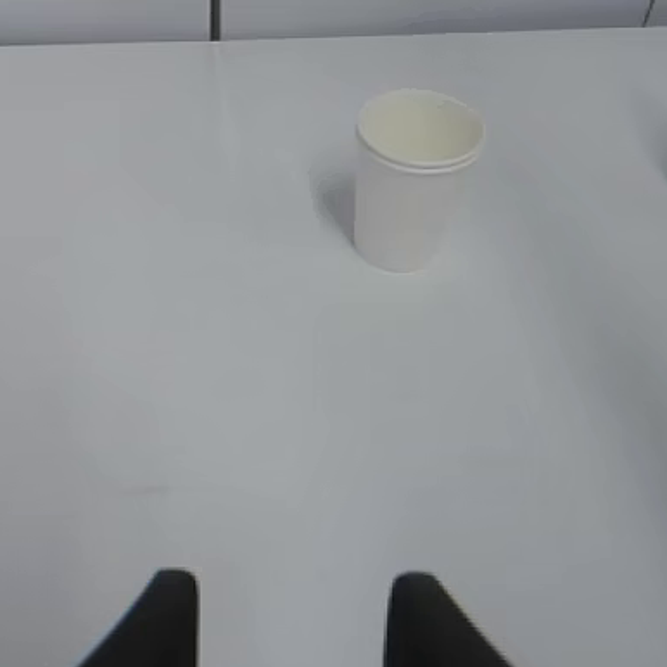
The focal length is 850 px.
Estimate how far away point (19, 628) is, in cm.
35.9
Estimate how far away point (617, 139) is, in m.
0.63
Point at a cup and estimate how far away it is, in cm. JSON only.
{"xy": [420, 137], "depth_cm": 50.5}
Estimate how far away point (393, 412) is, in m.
0.45
